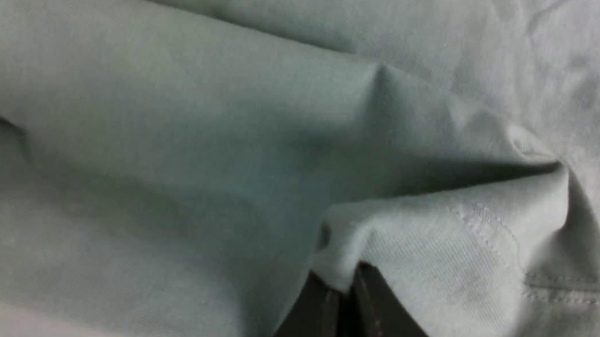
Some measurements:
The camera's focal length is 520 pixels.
dist point (243, 2) to point (376, 28)? Report lengths in centimetres.
=> about 4.6 centimeters
Find the real distance, not the image one, between point (303, 154) and point (144, 132). Report lengths in centimetres.
=> about 5.4 centimeters
Measure how far point (94, 53) and point (388, 13) are from each other. Report lengths in centimetres.
=> about 9.7 centimeters
Please report the distance between the lens and point (388, 13). Report lengths in centimetres.
=> about 17.7 centimeters
Point (94, 53) is how far from the camera? Report lengths in centimetres.
=> about 16.7 centimeters
I want to know how far point (303, 154) is from the camera. Report lengths in centimetres.
=> about 18.1 centimeters
